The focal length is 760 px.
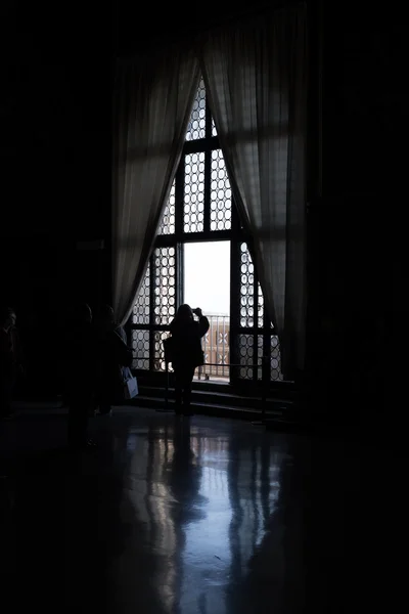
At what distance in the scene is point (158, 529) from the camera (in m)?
4.66

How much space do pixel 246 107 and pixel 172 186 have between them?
5.58ft

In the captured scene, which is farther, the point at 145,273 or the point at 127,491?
the point at 145,273

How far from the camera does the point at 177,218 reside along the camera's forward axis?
412 inches

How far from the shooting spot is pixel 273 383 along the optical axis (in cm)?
928

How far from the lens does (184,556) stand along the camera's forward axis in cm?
415

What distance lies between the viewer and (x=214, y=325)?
1019cm

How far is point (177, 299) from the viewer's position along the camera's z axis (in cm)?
1043

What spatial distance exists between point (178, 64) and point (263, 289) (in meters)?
3.34

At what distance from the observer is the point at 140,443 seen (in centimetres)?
748

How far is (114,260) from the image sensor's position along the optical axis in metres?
10.8

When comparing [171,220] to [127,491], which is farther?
[171,220]

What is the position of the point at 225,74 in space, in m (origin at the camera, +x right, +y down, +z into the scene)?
(0.26, -2.89, 9.43)

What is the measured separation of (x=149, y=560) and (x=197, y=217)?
6.67 m

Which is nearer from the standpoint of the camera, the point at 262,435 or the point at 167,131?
the point at 262,435

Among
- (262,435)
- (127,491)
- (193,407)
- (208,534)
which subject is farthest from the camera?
(193,407)

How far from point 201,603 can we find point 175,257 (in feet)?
23.9

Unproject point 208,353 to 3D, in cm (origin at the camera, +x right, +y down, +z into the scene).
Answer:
(5, 63, 1020)

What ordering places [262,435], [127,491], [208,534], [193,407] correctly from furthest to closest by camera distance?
[193,407] → [262,435] → [127,491] → [208,534]

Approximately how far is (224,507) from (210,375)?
5.15m

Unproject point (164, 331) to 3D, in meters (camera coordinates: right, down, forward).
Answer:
(-0.57, 0.34, 10.62)

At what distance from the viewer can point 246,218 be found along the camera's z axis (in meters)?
9.19

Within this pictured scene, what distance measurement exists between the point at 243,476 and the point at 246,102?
4.96 meters
